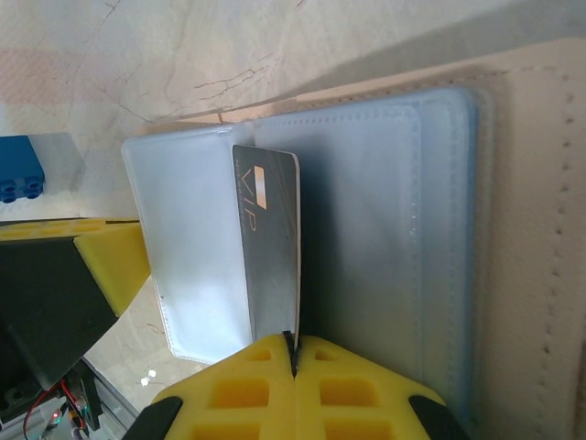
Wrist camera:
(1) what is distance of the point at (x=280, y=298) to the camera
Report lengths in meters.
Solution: 0.103m
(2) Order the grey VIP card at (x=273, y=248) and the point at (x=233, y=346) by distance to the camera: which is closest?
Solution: the grey VIP card at (x=273, y=248)
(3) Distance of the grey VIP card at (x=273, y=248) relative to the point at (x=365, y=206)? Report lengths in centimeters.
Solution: 3.1cm
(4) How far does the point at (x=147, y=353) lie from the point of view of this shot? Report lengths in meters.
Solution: 0.227m
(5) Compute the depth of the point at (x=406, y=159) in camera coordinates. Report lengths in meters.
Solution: 0.074m
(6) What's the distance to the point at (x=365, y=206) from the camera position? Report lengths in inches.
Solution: 3.3in
